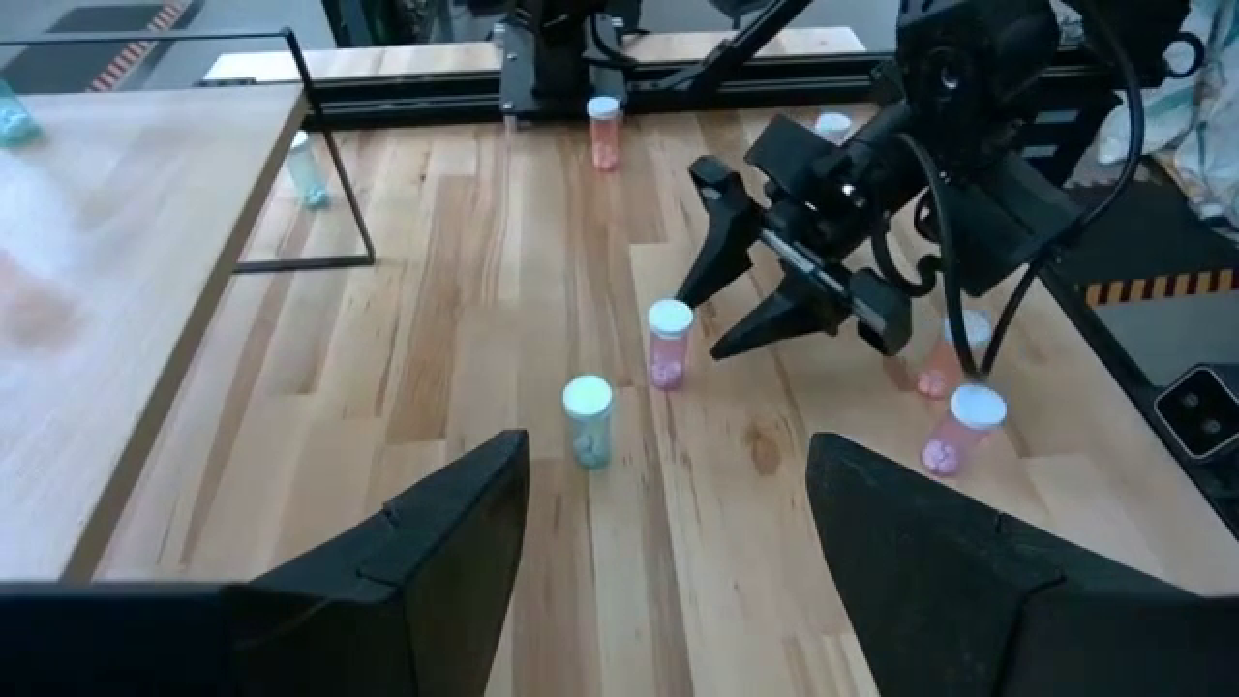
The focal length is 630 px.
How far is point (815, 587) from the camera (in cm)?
33.2
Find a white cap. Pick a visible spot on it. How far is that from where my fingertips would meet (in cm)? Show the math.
Where the fingertips would meet: at (682, 463), depth ≈ 11.0 cm
White cap: at (978, 405), depth ≈ 33.1 cm
Ahead = object depth − fingertip depth = 33.1 − 11.0 = 22.1 cm
Right of the fingertips ≈ 17.8 cm
Down from the fingertips ≈ 0.8 cm
Total distance = √(ahead² + right² + down²) = √(22.1² + 17.8² + 0.8²) = 28.4 cm
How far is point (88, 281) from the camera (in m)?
0.266
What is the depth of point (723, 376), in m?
0.421
